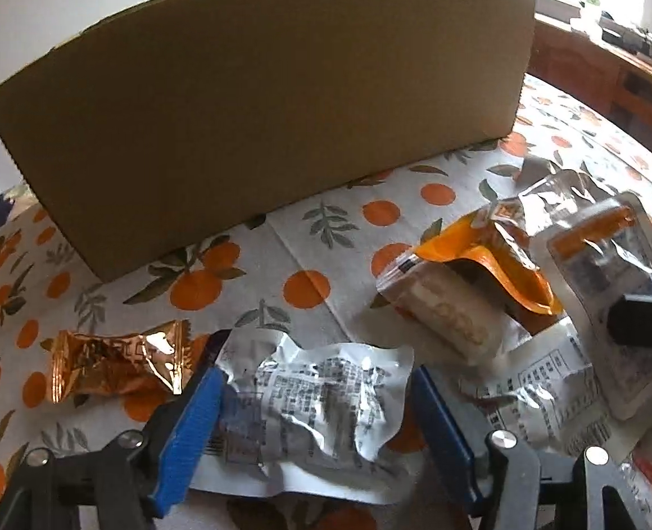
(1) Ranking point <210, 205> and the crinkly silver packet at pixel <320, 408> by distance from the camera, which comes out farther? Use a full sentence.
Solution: Of point <210, 205> and the crinkly silver packet at pixel <320, 408>, the camera is farther from point <210, 205>.
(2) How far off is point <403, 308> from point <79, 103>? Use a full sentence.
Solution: The 3D distance between point <79, 103> and point <403, 308> comes to 15.6 cm.
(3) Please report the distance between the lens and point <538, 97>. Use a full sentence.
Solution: From where the picture was taken, point <538, 97> is about 29.5 cm away.
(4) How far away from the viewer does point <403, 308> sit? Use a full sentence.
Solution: The camera's distance to point <403, 308> comes out to 14.1 cm.
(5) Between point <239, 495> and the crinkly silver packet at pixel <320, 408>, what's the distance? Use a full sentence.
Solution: As the crow flies, point <239, 495> to the crinkly silver packet at pixel <320, 408> is 4.1 cm.
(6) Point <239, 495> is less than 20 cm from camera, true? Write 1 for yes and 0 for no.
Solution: 1
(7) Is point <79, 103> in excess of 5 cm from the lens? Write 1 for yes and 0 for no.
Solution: 1
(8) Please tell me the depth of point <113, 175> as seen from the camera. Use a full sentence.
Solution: As far as I can tell, point <113, 175> is 12.6 cm from the camera.
